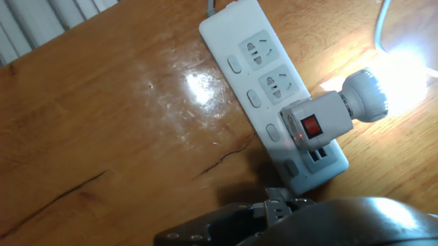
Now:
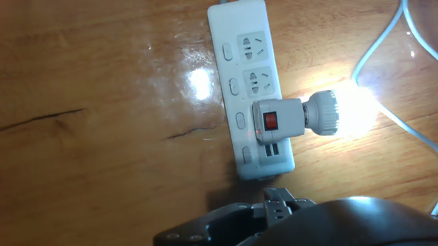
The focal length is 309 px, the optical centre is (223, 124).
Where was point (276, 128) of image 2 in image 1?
[320, 132]
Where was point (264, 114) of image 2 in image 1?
[302, 121]
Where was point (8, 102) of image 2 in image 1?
[27, 190]
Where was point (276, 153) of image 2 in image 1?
[324, 155]
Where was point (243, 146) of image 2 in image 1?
[285, 158]
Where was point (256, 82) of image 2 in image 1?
[275, 86]
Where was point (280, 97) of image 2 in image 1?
[307, 93]
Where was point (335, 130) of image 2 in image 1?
[386, 112]
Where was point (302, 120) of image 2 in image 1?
[346, 114]
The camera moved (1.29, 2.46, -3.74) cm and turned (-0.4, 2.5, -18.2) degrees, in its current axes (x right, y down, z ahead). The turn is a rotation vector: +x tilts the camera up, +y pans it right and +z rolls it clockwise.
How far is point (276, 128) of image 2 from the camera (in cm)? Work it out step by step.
In image 1: (320, 132)
Lens distortion: small
Without the rotation = (320, 132) rotated by (0.4, -2.5, 18.2) degrees = (299, 157)
Shift in y = 157 - 128 = 29 px
Pixels from centre = 157 - 124 = 33 px
Depth = (focal length * move down - pixels from centre * move ahead) / shift = (309 * 2.46 - 33 * (-3.74)) / 29 = (760.14 - (-123.42)) / 29 = 883.56 / 29 = 30.5 cm
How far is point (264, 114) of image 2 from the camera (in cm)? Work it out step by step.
In image 1: (302, 121)
Lens distortion: small
Without the rotation = (302, 121) rotated by (0.4, -2.5, 18.2) degrees = (285, 141)
Shift in y = 141 - 114 = 27 px
Pixels from centre = 141 - 124 = 17 px
Depth = (focal length * move down - pixels from centre * move ahead) / shift = (309 * 2.46 - 17 * (-3.74)) / 27 = (760.14 - (-63.58)) / 27 = 823.72 / 27 = 30.5 cm
